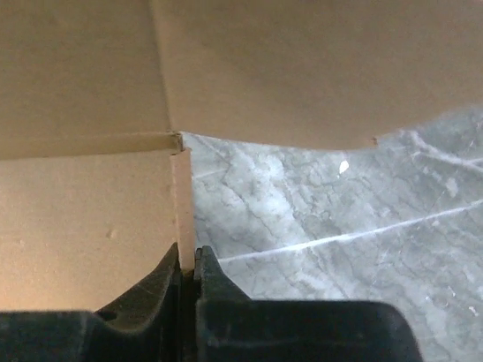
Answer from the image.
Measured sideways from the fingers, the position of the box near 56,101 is 6.2cm to the left.
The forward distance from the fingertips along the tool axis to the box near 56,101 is 4.7cm.
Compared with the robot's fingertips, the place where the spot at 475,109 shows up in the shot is higher.
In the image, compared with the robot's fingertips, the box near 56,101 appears higher.
